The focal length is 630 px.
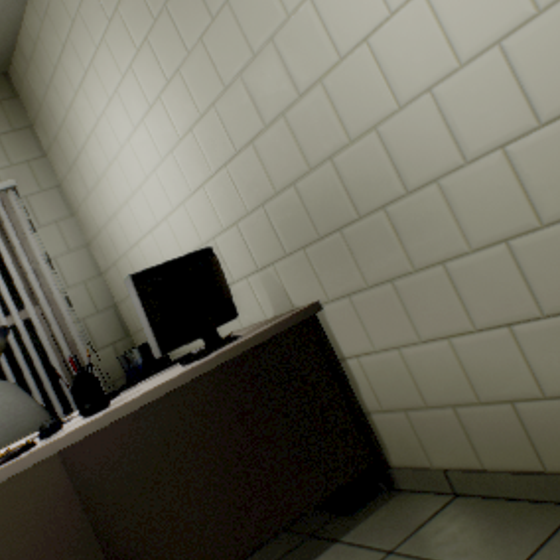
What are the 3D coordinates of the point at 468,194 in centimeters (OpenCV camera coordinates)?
(55, -26, 199)

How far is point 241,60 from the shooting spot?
252cm

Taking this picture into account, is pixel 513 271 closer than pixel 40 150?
Yes

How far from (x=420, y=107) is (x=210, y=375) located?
1.25 m

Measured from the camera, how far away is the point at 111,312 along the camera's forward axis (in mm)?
4513

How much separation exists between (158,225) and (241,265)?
2.50 feet

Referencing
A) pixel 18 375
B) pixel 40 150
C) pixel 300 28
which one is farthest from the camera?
pixel 40 150

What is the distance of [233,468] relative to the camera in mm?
2440

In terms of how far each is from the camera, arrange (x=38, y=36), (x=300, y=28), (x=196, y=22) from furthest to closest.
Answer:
(x=38, y=36), (x=196, y=22), (x=300, y=28)

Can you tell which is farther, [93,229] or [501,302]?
[93,229]

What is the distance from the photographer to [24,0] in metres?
3.79

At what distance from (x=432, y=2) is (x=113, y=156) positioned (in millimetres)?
2359

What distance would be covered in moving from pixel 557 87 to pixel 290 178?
110 cm

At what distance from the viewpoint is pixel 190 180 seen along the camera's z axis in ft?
10.3

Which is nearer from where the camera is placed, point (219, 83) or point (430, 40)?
point (430, 40)

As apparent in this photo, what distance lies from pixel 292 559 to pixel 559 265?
1526 millimetres

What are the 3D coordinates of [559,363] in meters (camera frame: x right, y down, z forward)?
(0.80, 0.24, 1.98)

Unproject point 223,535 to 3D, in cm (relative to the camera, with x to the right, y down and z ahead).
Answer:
(-22, 95, 236)

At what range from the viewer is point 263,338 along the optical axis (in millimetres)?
2539

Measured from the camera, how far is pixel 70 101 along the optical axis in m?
3.88

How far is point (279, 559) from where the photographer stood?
260 centimetres

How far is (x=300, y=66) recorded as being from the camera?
2293 millimetres

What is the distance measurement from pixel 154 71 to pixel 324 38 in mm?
1163
